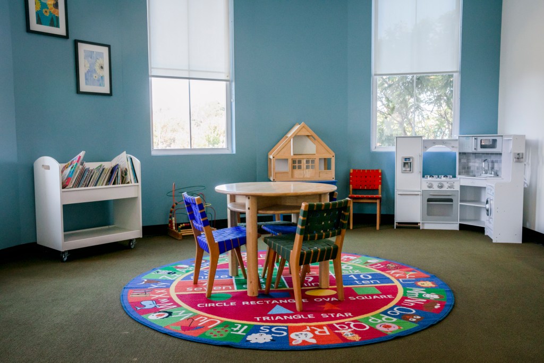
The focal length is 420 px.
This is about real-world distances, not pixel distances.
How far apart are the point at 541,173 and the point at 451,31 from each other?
2657 millimetres

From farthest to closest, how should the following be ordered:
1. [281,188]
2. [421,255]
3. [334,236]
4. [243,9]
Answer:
[243,9] → [421,255] → [281,188] → [334,236]

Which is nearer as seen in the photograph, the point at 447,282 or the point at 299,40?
the point at 447,282

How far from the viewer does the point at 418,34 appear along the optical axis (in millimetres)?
6719

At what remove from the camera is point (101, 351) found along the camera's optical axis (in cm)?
261

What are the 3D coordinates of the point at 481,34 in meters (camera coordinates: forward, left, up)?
(6.51, -3.23, 2.26)

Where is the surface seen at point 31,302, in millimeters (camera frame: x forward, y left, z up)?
(3439, 1961, -986)

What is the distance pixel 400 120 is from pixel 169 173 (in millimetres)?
3777

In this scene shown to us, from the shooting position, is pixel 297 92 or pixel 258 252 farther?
pixel 297 92

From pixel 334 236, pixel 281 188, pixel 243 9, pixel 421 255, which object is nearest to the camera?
pixel 334 236

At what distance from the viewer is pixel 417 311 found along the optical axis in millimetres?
3203

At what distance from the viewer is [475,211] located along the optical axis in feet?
21.4

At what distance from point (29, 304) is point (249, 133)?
4.04 meters

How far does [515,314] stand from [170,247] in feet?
12.5

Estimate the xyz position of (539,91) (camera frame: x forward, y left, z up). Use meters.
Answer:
(5.39, -3.42, 1.14)

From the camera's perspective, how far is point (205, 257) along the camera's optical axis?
4902 millimetres

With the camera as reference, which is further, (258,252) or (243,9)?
(243,9)

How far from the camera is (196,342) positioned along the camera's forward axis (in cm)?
271

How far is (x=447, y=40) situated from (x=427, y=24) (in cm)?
40

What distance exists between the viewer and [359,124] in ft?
22.6

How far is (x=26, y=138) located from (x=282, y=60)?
3818 mm

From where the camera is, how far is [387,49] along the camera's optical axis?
22.3 ft

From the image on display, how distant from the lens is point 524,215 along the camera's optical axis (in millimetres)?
5812
